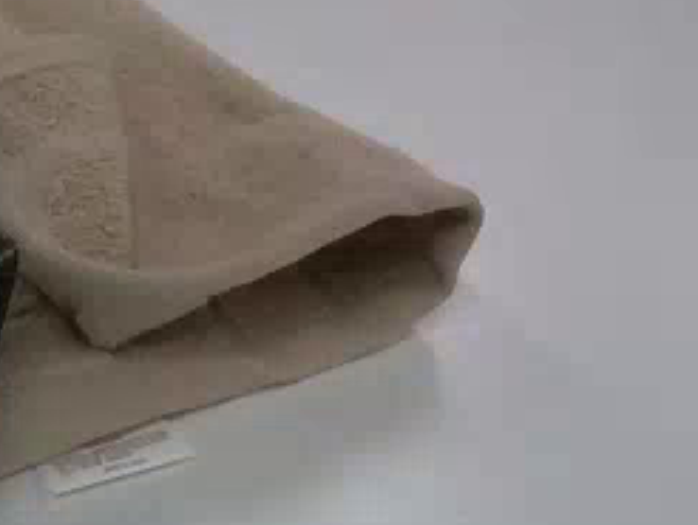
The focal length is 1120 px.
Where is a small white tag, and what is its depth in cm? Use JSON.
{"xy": [151, 446], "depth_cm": 22.0}
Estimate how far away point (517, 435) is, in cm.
24.9
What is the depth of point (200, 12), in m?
0.434
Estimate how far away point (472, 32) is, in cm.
48.1
